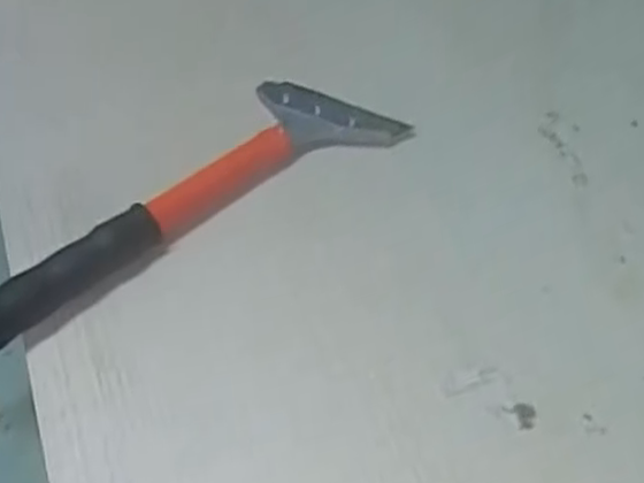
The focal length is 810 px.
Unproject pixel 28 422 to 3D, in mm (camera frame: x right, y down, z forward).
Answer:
(-164, 101, 447)

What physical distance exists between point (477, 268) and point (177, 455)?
0.181 m

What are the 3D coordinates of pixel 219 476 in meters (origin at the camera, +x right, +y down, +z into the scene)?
(-0.047, 0.108, 0.372)

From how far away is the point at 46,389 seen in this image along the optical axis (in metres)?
0.400

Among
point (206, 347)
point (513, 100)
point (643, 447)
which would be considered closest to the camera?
point (643, 447)

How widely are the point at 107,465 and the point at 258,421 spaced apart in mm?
73

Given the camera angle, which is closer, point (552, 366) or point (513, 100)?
point (552, 366)

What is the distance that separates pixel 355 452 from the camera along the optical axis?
0.374m

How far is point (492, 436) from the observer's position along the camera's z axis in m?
0.376

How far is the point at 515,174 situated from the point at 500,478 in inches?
7.20

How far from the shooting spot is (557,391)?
38.5 cm

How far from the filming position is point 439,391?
15.35 inches

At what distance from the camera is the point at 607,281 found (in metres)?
0.427

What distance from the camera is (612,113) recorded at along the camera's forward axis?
1.656 ft

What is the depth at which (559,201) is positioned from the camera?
459 millimetres

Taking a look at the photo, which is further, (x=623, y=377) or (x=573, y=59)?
(x=573, y=59)

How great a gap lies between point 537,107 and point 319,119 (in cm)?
13.5

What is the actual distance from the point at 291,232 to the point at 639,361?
189 mm

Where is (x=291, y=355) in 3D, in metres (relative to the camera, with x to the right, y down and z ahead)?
(-0.015, 0.057, 0.407)

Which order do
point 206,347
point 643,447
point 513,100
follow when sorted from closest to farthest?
point 643,447, point 206,347, point 513,100

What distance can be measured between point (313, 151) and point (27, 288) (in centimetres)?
18.1

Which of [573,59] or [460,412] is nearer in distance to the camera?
[460,412]

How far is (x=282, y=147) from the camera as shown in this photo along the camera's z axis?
478 mm
